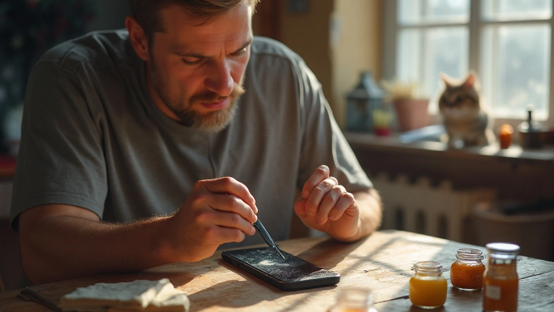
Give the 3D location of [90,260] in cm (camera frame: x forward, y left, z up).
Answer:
(126, 39, -22)

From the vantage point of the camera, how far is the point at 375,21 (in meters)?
3.38

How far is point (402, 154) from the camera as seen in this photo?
316 centimetres

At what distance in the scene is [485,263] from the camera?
1298mm

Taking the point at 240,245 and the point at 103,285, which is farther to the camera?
the point at 240,245

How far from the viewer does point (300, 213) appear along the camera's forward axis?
4.43 ft

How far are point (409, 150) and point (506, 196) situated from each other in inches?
19.2

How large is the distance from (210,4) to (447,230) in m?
1.76

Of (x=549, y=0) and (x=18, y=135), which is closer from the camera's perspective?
(x=549, y=0)

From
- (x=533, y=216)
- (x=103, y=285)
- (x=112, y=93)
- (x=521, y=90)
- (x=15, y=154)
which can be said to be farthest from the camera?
(x=15, y=154)

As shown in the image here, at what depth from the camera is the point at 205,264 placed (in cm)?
133

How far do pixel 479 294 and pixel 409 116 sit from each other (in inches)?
78.9

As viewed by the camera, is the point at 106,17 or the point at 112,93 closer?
the point at 112,93

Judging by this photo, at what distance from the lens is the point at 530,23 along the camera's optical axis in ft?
8.80

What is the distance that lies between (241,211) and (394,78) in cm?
237

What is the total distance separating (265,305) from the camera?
105 centimetres

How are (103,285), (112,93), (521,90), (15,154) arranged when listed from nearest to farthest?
(103,285) < (112,93) < (521,90) < (15,154)

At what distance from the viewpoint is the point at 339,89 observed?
3.29 m

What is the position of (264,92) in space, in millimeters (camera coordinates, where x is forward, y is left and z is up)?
(1848, 39, 197)

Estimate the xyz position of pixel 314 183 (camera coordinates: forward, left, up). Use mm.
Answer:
(1335, -85, -63)

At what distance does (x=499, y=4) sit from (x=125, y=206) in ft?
6.85

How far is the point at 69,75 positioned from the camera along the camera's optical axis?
157 cm

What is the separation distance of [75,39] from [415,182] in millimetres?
1889
